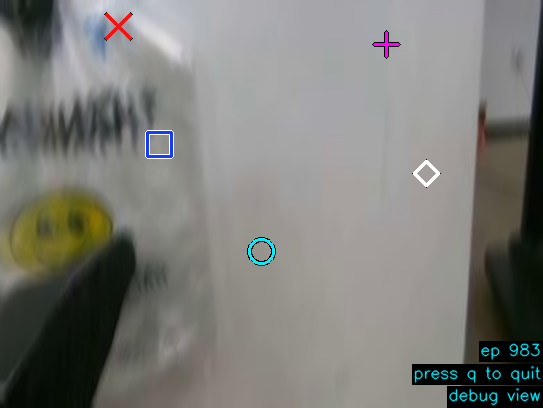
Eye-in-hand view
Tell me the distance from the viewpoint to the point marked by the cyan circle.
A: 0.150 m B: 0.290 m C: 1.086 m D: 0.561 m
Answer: D: 0.561 m
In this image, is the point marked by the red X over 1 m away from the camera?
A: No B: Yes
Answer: A: No
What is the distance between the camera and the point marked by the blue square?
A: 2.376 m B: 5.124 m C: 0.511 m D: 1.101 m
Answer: C: 0.511 m
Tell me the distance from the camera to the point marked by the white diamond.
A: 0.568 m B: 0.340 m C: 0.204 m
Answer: A: 0.568 m
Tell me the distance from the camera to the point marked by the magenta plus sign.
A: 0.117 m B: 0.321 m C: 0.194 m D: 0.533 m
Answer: D: 0.533 m
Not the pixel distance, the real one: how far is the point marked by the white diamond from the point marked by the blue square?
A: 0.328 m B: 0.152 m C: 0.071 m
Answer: A: 0.328 m
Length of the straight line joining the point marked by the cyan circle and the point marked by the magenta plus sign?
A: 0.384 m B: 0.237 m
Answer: B: 0.237 m
